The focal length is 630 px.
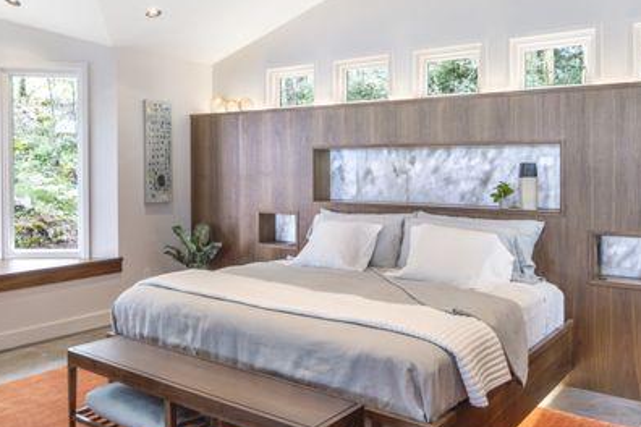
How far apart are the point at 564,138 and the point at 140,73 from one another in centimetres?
357

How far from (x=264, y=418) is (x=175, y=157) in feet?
13.5

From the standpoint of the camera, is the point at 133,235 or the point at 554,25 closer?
the point at 554,25

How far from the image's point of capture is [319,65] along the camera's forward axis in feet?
18.8

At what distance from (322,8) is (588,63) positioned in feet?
7.52

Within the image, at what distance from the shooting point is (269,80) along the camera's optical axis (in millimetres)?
6093

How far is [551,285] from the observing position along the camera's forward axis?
4.16 metres

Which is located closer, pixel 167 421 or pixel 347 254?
pixel 167 421

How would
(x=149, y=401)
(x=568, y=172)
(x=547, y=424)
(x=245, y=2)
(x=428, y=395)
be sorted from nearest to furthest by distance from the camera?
1. (x=428, y=395)
2. (x=149, y=401)
3. (x=547, y=424)
4. (x=568, y=172)
5. (x=245, y=2)

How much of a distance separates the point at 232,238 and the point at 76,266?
4.93 ft

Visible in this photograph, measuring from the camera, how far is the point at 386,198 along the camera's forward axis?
5271mm

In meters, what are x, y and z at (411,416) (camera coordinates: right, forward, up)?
(0.36, 2.47, -0.79)

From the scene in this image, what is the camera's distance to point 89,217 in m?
5.57

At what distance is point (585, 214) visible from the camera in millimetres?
4227

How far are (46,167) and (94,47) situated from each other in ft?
3.70

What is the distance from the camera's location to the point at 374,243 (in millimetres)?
4617

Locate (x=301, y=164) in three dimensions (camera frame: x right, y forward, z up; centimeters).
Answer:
(-17, 557, 43)

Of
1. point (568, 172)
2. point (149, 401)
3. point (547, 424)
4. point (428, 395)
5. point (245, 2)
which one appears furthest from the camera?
point (245, 2)

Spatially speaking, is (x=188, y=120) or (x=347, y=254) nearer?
(x=347, y=254)

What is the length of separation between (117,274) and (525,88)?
3.65 m

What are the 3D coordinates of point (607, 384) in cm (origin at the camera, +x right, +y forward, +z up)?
(183, 417, -110)

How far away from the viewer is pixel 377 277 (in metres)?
4.11

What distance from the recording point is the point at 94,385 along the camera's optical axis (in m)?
3.96
